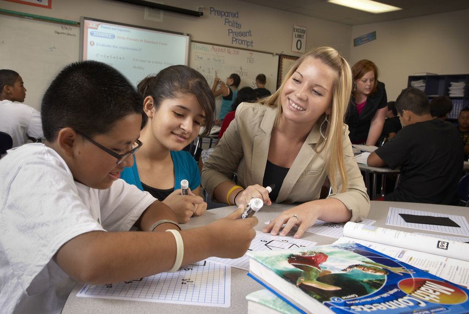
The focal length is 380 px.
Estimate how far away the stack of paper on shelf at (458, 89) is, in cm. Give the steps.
Edge pixels: (448, 89), (465, 89)
Real size: about 27.9 cm
Apparent size = 465 - 448 = 17 px
Depth = focal length * real size / apparent size = 380 * 27.9 / 17 = 623.6 cm
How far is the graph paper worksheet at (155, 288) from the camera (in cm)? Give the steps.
Edge pixels: (80, 289), (230, 300)
Real size: about 28.2 cm
Apparent size = sqrt((230 - 80)^2 + (300 - 289)^2) = 150 px
Depth = focal length * real size / apparent size = 380 * 28.2 / 150 = 71.4 cm
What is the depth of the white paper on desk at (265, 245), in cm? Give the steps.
Edge pixels: (207, 260), (316, 243)
Real size: about 29.6 cm
Apparent size = sqrt((316 - 207)^2 + (260 - 243)^2) = 110 px
Depth = focal length * real size / apparent size = 380 * 29.6 / 110 = 102.3 cm
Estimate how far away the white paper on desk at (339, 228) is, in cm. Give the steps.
Edge pixels: (311, 226), (373, 224)
Real size: about 19.9 cm
Apparent size = sqrt((373 - 311)^2 + (226 - 224)^2) = 62 px
Depth = focal length * real size / apparent size = 380 * 19.9 / 62 = 122.0 cm
